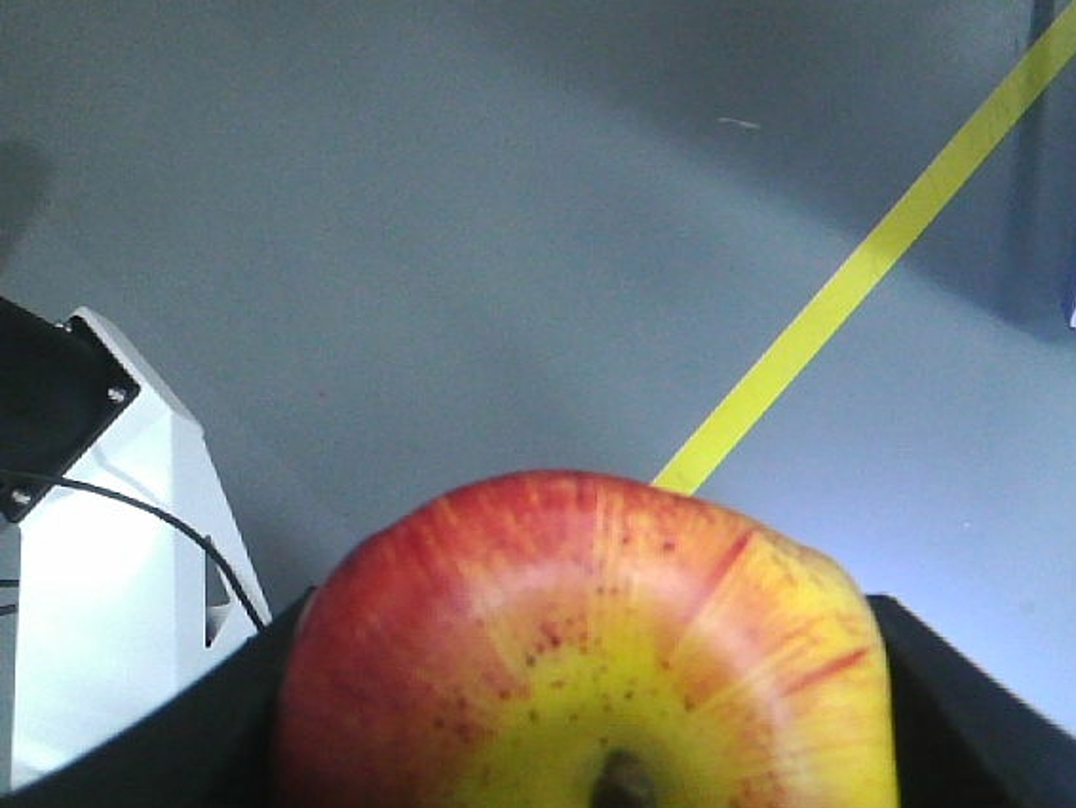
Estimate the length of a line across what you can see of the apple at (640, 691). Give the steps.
Real size ≈ 6.1 cm
Opposite edges: (282, 691), (886, 691)
Size in pixels = 886 - 282 = 604 px
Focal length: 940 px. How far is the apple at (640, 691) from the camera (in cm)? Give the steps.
Distance from the camera = focal length × real size / size in pixels = 940 × 6.1 / 604 = 9.5 cm
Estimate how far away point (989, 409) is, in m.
1.12
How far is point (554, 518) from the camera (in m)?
0.10
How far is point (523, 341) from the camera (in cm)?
137.6
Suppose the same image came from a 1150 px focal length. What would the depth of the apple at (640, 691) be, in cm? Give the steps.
Distance from the camera = focal length × real size / size in pixels = 1150 × 6.1 / 604 = 11.6 cm
